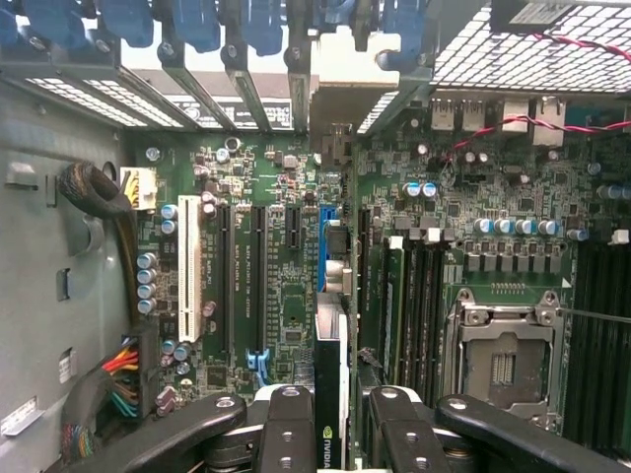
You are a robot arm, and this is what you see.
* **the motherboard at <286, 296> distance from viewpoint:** 24 cm.
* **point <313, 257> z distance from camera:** 24 cm.
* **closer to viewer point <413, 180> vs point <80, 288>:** Point <80, 288>.
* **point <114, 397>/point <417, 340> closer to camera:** Point <114, 397>.
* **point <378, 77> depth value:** 12 cm.
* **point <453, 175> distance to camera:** 24 cm.
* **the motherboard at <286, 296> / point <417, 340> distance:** 9 cm.
